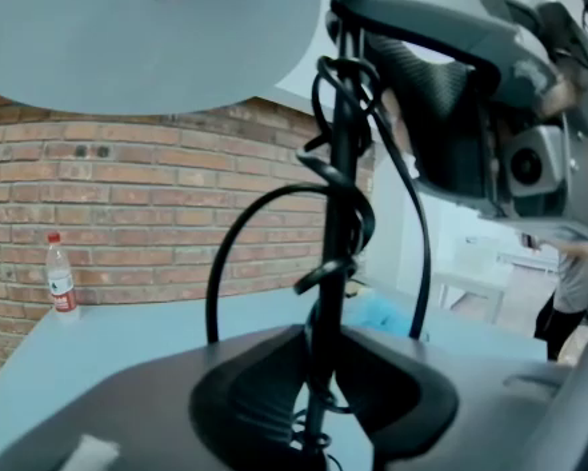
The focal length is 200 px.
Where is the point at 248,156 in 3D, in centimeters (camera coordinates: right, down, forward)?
(-15.1, -25.8, 63.2)

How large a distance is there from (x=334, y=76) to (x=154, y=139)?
1.993ft

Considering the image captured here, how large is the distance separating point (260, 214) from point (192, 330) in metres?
0.41

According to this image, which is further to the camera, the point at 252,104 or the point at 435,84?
the point at 252,104

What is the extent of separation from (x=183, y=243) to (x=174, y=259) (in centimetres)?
5.7

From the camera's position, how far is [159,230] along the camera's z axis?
0.54 m

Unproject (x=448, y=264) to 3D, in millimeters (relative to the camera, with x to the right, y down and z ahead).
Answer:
(923, 182, 1004)

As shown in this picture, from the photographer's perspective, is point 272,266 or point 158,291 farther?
point 272,266

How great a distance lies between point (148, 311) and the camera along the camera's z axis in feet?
1.65

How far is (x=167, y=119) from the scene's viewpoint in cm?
49.3

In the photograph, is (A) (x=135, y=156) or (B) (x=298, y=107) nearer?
(A) (x=135, y=156)

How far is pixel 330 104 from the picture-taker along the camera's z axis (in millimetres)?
592

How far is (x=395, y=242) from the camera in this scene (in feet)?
2.74

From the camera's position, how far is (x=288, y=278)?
2.512 feet

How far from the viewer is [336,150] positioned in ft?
0.31

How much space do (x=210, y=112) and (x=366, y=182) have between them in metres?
0.72

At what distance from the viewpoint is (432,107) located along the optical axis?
0.276 ft
